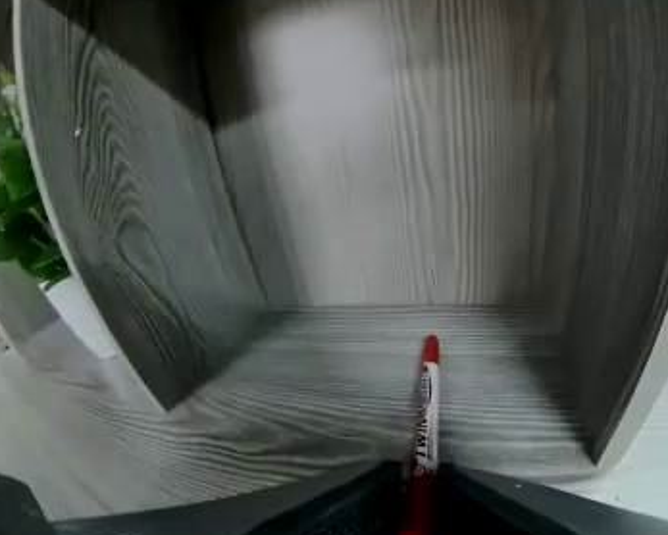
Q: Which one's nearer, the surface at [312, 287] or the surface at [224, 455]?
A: the surface at [224, 455]
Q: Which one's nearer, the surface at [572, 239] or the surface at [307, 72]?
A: the surface at [572, 239]
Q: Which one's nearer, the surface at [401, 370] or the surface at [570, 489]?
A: the surface at [570, 489]
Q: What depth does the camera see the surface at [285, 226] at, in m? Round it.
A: 0.24 m
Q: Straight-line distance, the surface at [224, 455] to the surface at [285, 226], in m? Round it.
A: 0.16 m
